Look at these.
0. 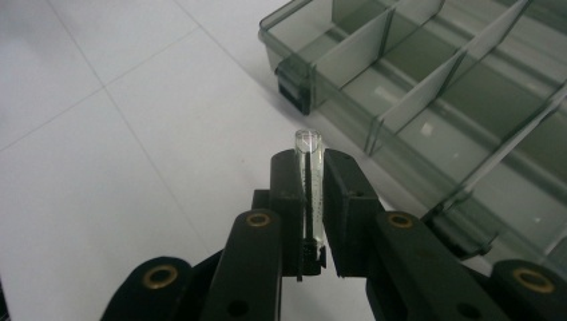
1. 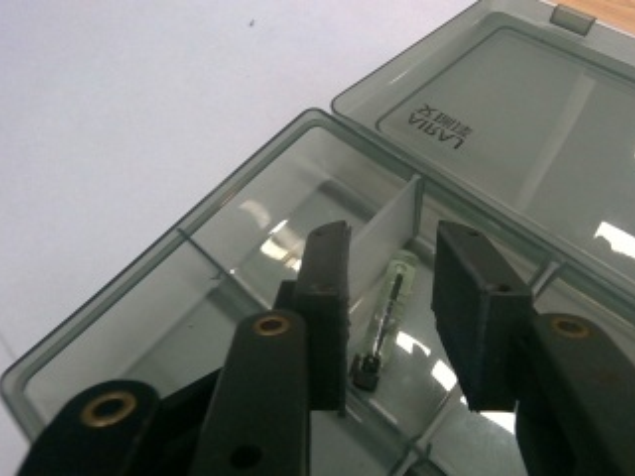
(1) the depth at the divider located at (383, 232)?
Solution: 0.142 m
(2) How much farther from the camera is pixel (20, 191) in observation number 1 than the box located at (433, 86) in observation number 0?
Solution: 0.054 m
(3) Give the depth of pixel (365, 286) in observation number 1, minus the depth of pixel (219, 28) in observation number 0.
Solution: -0.082 m
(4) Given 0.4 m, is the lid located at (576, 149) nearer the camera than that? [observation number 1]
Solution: Yep
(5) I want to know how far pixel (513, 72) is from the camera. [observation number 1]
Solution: 0.203 m
